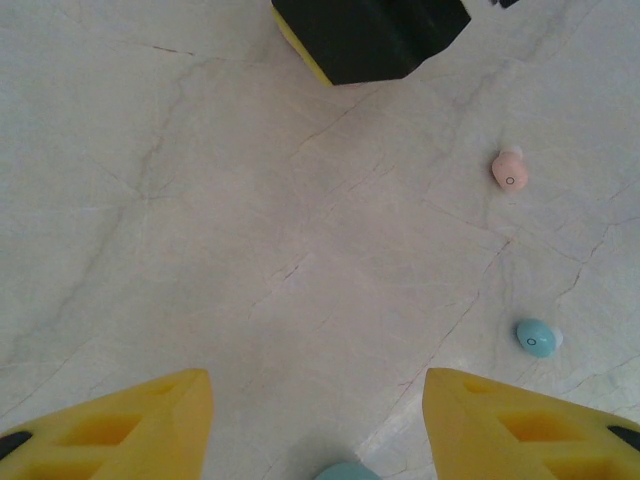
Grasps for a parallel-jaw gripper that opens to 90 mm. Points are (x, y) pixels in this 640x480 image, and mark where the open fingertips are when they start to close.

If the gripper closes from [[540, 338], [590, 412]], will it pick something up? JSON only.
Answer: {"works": false, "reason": "finger_hits_object"}

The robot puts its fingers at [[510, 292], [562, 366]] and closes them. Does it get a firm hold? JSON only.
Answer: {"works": true}

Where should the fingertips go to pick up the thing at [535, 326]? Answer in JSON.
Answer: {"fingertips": [[525, 375], [541, 304]]}

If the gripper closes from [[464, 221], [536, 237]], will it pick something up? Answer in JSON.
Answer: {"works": false, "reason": "misses"}

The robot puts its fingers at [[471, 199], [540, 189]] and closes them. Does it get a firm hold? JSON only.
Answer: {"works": false, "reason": "slips"}

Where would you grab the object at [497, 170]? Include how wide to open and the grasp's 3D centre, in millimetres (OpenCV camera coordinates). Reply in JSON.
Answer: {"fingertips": [[466, 159], [536, 176]], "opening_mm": 49, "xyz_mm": [106, -41, 221]}

